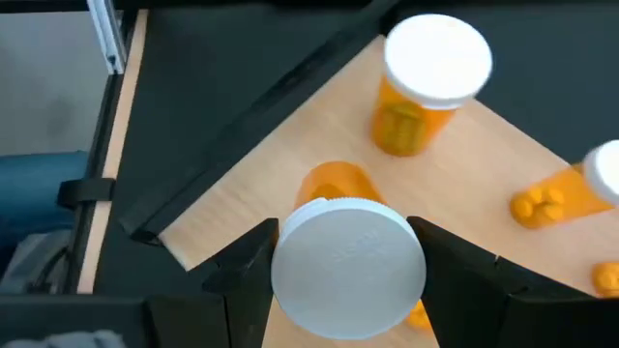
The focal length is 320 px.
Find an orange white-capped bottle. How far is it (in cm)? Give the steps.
Position in the image: (576, 193)
Edges: (561, 170), (586, 214)
Apparent size = sqrt((586 - 561)^2 + (214 - 170)^2) = 51 px
Actual size ≈ 2.1 cm
Distance = focal length * actual size / apparent size = 320 * 2.1 / 51 = 13.2 cm
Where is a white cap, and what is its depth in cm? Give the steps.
Position in the image: (349, 267)
Edges: (272, 268), (425, 268)
Apparent size = 425 - 272 = 153 px
Actual size ≈ 4.3 cm
Distance = focal length * actual size / apparent size = 320 * 4.3 / 153 = 9.0 cm
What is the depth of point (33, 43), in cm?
149.3
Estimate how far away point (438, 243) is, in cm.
8.3
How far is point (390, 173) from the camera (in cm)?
18.3
